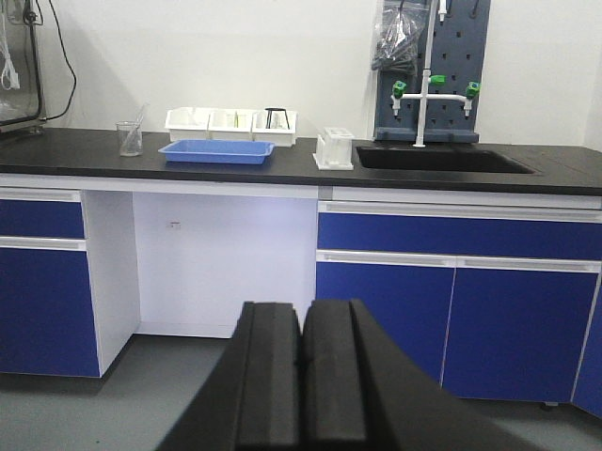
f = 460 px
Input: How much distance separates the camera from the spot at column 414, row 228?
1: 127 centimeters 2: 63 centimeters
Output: 1
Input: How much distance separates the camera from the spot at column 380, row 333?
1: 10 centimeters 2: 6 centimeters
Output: 1
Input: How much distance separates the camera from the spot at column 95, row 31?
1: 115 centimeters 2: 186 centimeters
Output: 2
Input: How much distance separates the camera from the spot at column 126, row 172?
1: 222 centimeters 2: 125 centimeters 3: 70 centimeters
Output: 2
